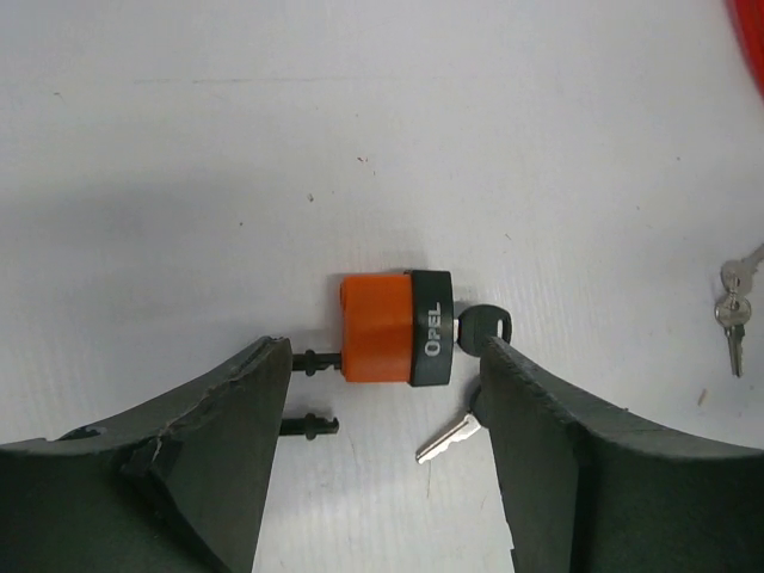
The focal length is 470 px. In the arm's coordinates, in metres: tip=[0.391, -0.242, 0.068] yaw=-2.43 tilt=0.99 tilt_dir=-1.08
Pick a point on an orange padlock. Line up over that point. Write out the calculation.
Orange padlock: at (380, 328)
Where the gripper would land: (361, 344)
Offset right in the picture ≈ 0.007 m
Offset up in the picture ≈ 0.006 m
Picture right, in the arm's axes = (cos(yaw), sin(yaw)) = (cos(-2.43), sin(-2.43)) = (-0.757, -0.653)
Picture up, in the arm's axes = (-sin(yaw), cos(yaw)) = (0.653, -0.757)
Move = offset right × picture right + offset up × picture up = 0.007 × (-0.757, -0.653) + 0.006 × (0.653, -0.757) = (-0.001, -0.009) m
Goal = tip + move = (0.391, -0.242) + (-0.001, -0.009) = (0.390, -0.251) m
Distance to move = √((-0.001)² + (-0.009)²) = 0.009 m
Already lined up (within 0.02 m)? 0.009 < 0.02, so yes
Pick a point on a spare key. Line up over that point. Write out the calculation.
Spare key: at (448, 439)
Where the gripper would land: (361, 344)
Offset right in the picture ≈ 0.045 m
Offset up in the picture ≈ -0.043 m
Picture right, in the arm's axes = (cos(yaw), sin(yaw)) = (cos(-2.43), sin(-2.43)) = (-0.757, -0.653)
Picture up, in the arm's axes = (-sin(yaw), cos(yaw)) = (0.653, -0.757)
Move = offset right × picture right + offset up × picture up = 0.045 × (-0.757, -0.653) + (-0.043) × (0.653, -0.757) = (-0.062, 0.003) m
Goal = tip + move = (0.391, -0.242) + (-0.062, 0.003) = (0.329, -0.239) m
Distance to move = √((-0.062)² + 0.003²) = 0.062 m
Already lined up (within 0.02 m)? 0.062 ≥ 0.02, so no
